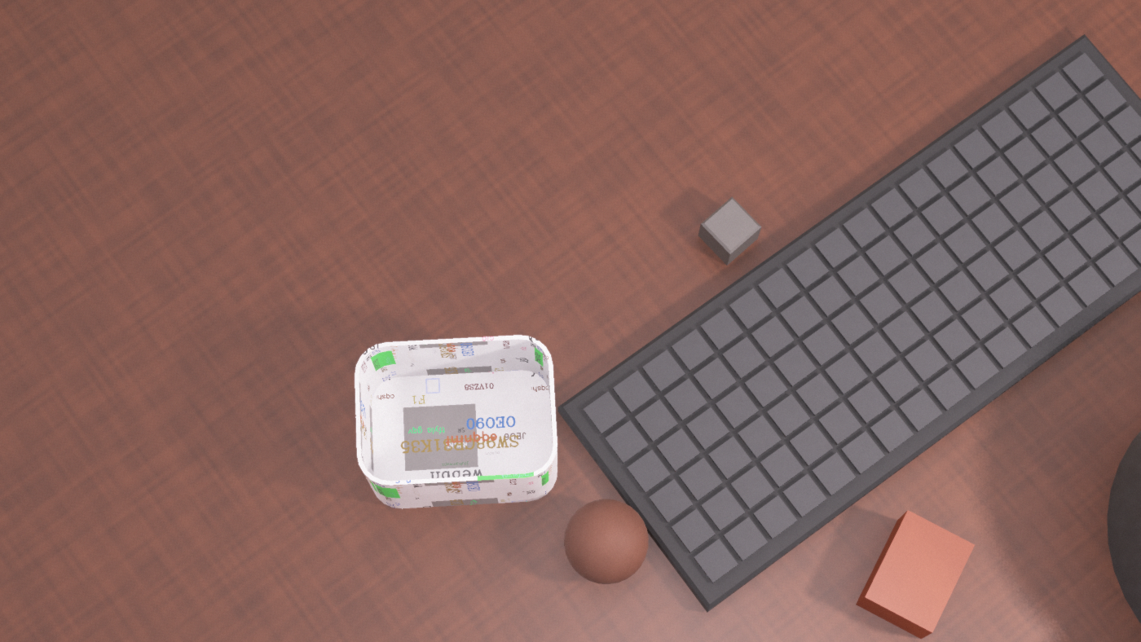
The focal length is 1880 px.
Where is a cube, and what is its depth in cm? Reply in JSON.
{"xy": [729, 230], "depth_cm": 99.2}
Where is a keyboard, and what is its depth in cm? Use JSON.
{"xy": [877, 327], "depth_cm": 98.7}
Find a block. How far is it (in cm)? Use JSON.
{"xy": [915, 574], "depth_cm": 93.6}
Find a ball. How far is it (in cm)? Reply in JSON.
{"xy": [605, 541], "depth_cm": 92.8}
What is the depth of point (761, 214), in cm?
101.8
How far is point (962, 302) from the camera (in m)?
0.99
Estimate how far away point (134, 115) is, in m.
1.03
